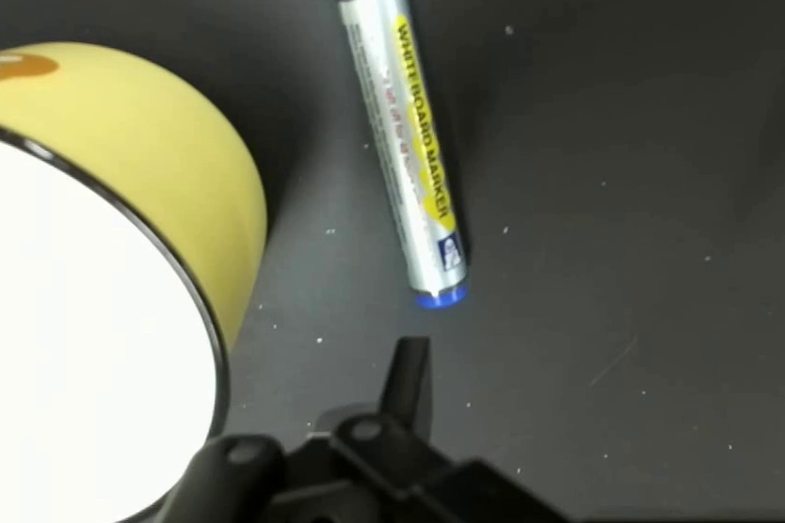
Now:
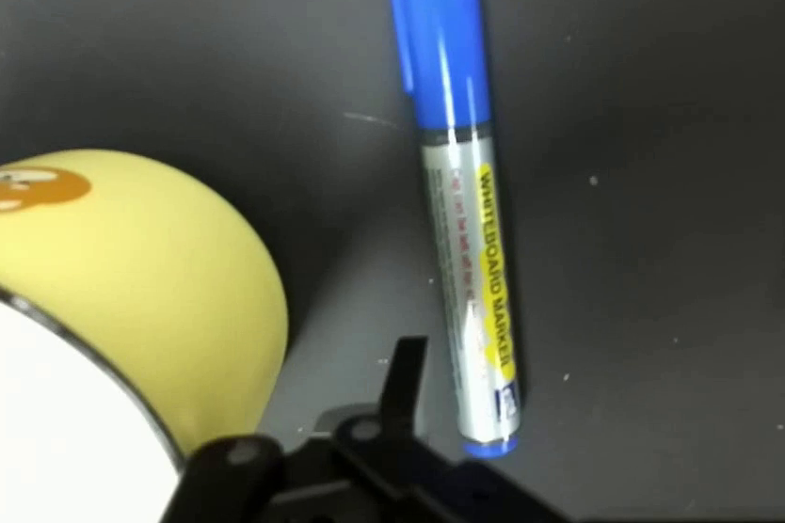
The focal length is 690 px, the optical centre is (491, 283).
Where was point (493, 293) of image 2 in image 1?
[425, 145]
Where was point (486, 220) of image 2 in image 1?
[408, 72]
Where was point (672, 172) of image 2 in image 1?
[583, 15]
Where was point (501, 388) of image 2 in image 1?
[443, 238]
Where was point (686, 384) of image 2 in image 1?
[618, 225]
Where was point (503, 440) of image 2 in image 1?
[451, 289]
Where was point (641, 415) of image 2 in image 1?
[580, 260]
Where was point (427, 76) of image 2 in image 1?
out of view
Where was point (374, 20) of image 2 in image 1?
out of view
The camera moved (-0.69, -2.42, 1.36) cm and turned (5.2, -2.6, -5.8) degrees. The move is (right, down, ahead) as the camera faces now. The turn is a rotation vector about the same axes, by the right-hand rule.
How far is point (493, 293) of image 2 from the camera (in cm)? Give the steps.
Match in image 1: (425, 145)
Lens distortion: small
With the camera's turn undone = (425, 145) rotated by (-5.2, 2.6, 5.8) degrees = (468, 205)
Parallax in y = 205 - 293 = -88 px
Pixels from centre = 205 - 283 = -78 px
Depth = (focal length * move down - pixels from centre * move ahead) / parallax = (690 * (-2.42) - (-78) * 1.36) / (-88) = (-1669.8 - (-106.08)) / (-88) = -1563.72 / (-88) = 17.8 cm
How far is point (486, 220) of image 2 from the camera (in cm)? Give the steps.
Match in image 1: (408, 72)
Lens distortion: small
With the camera's turn undone = (408, 72) rotated by (-5.2, 2.6, 5.8) degrees = (459, 134)
Parallax in y = 134 - 220 = -86 px
Pixels from centre = 134 - 283 = -149 px
Depth = (focal length * move down - pixels from centre * move ahead) / parallax = (690 * (-2.42) - (-149) * 1.36) / (-86) = (-1669.8 - (-202.64)) / (-86) = -1467.16 / (-86) = 17.1 cm
